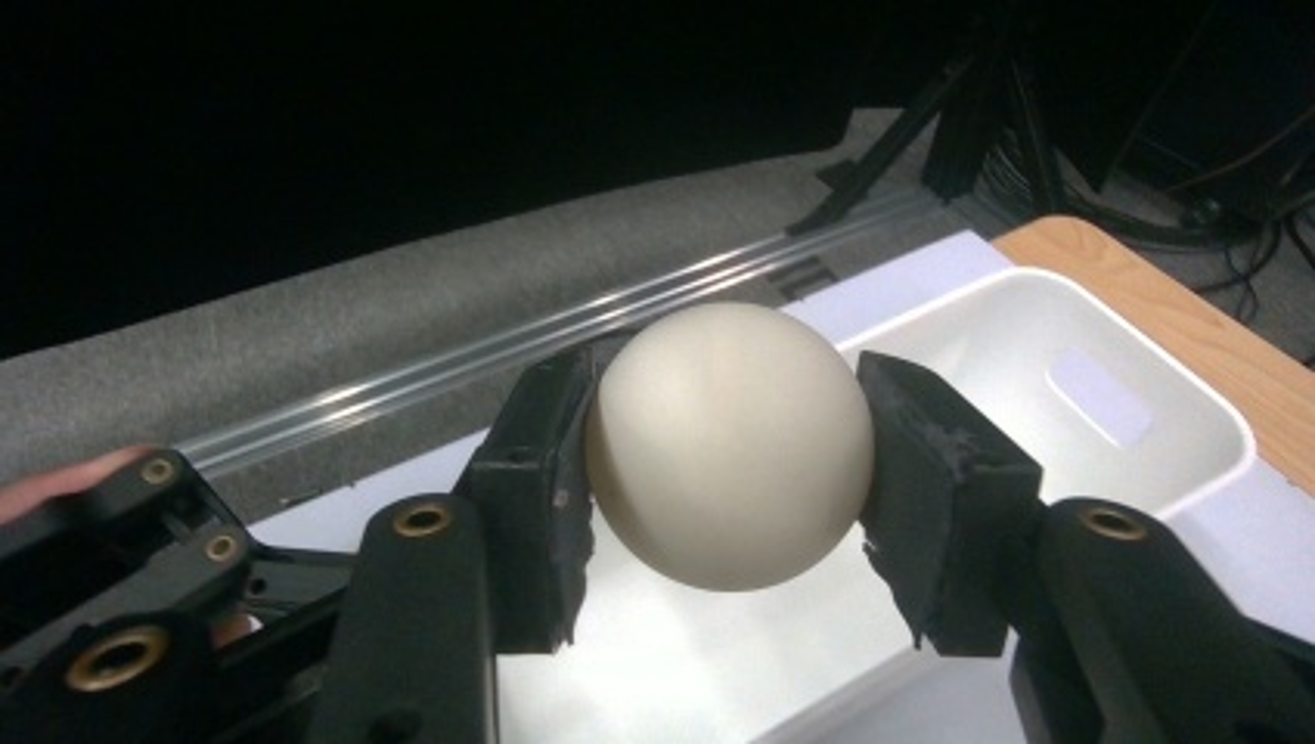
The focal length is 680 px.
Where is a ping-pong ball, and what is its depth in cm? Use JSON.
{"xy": [727, 441], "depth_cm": 8.2}
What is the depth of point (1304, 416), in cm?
34.6
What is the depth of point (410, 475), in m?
0.317
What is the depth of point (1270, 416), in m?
0.347
